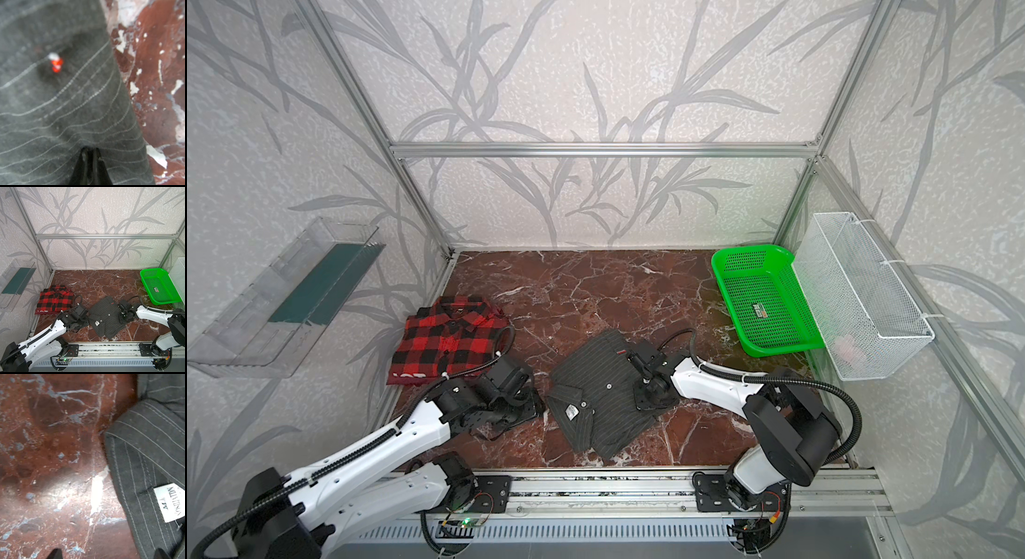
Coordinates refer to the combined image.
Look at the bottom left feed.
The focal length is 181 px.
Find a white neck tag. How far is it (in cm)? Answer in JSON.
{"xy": [174, 503], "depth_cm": 16.3}
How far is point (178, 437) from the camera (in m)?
0.14
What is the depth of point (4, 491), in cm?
13.5
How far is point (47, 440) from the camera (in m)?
0.14
